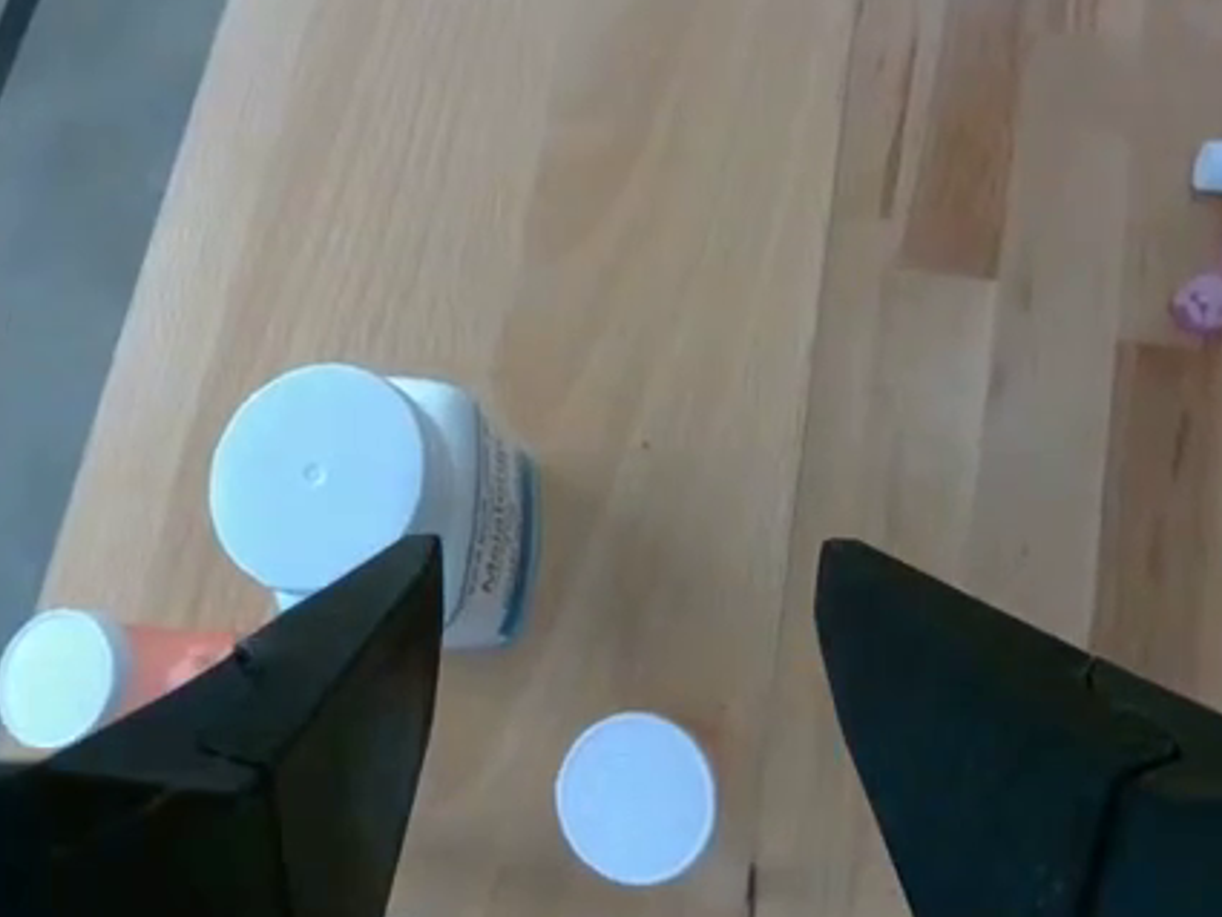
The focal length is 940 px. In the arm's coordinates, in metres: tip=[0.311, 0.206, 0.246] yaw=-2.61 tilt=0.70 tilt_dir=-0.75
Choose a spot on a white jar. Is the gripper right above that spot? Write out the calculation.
White jar: at (363, 458)
Spot straight below the gripper: (723, 652)
Offset right in the picture: about -0.050 m
Offset up in the picture: about 0.026 m
Picture right, in the arm's axes = (cos(yaw), sin(yaw)) = (cos(-2.61), sin(-2.61)) = (-0.862, -0.507)
Picture up, in the arm's axes = (-sin(yaw), cos(yaw)) = (0.507, -0.862)
Move = offset right * picture right + offset up * picture up = -0.050 * (-0.862, -0.507) + 0.026 * (0.507, -0.862) = (0.056, 0.003) m
New position = tip + move = (0.311, 0.206) + (0.056, 0.003) = (0.367, 0.209) m
Length of the move = sqrt(0.056^2 + 0.003^2) = 0.056 m
Lined up (within 0.02 m)? 0.056 >= 0.02, so no
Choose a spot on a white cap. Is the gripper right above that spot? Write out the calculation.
White cap: at (636, 789)
Spot straight below the gripper: (723, 652)
Offset right in the picture: about -0.009 m
Offset up in the picture: about -0.026 m
Picture right, in the arm's axes = (cos(yaw), sin(yaw)) = (cos(-2.61), sin(-2.61)) = (-0.862, -0.507)
Picture up, in the arm's axes = (-sin(yaw), cos(yaw)) = (0.507, -0.862)
Move = offset right * picture right + offset up * picture up = -0.009 * (-0.862, -0.507) + (-0.026) * (0.507, -0.862) = (-0.005, 0.027) m
New position = tip + move = (0.311, 0.206) + (-0.005, 0.027) = (0.306, 0.233) m
Length of the move = sqrt((-0.005)^2 + 0.027^2) = 0.027 m
Lined up (within 0.02 m)? 0.027 >= 0.02, so no
